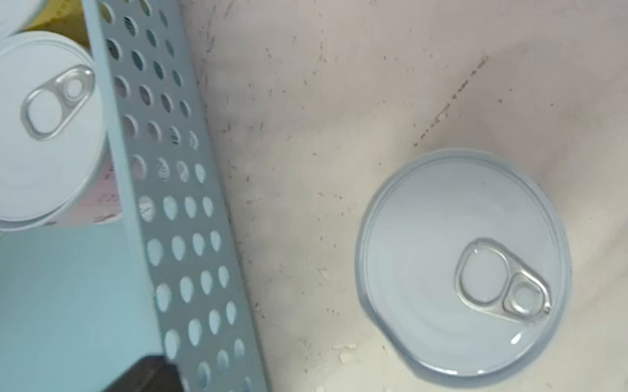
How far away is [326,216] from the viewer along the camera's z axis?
250mm

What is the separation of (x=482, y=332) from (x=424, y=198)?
0.152ft

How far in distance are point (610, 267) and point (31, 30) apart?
0.271m

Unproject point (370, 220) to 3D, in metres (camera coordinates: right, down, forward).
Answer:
(0.022, 0.007, 0.184)

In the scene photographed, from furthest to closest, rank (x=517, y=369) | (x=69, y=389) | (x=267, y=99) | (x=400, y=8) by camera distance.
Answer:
(x=69, y=389)
(x=267, y=99)
(x=400, y=8)
(x=517, y=369)

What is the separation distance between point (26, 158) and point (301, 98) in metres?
0.115

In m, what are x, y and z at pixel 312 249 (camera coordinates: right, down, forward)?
(0.002, 0.022, 0.252)

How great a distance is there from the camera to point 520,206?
0.168 m

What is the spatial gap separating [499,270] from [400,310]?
0.121 feet

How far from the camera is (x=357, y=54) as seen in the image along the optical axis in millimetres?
245

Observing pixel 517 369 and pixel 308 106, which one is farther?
pixel 308 106

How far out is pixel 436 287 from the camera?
6.99 inches

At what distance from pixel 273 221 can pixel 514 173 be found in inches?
5.04

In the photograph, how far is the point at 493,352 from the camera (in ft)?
0.563

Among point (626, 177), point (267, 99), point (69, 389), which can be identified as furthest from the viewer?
point (69, 389)

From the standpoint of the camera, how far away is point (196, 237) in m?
0.229

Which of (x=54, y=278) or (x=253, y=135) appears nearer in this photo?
(x=253, y=135)

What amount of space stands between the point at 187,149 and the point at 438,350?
0.441ft

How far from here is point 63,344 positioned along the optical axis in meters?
0.293

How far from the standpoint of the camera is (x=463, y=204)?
17.4 cm

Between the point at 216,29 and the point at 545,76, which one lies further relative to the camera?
the point at 216,29

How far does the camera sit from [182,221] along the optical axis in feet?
0.714

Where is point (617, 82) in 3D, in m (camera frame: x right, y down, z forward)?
(0.142, -0.048, 0.206)
